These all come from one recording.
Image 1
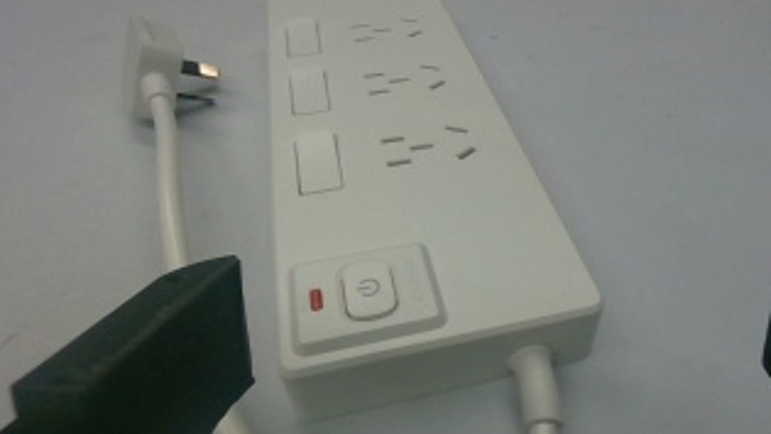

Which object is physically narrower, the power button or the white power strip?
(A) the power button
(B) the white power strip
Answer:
(A) the power button
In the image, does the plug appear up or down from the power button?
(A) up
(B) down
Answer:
(A) up
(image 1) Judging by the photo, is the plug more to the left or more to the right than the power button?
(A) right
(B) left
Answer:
(B) left
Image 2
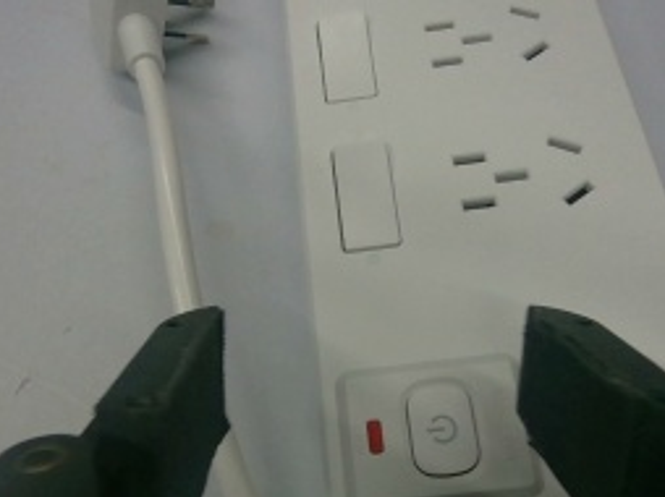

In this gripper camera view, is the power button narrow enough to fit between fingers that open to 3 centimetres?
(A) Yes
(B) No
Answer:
(A) Yes
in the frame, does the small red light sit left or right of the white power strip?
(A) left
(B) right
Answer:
(A) left
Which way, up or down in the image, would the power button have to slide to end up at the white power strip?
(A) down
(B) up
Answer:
(B) up
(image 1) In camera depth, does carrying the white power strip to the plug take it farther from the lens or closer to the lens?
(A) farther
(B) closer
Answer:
(A) farther
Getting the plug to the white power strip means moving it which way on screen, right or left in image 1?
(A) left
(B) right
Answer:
(B) right
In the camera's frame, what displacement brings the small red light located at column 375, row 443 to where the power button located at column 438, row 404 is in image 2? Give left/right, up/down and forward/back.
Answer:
1.3 centimetres right / 0.8 centimetres up / 0.2 centimetres forward
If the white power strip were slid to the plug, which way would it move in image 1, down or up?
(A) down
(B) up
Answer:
(B) up
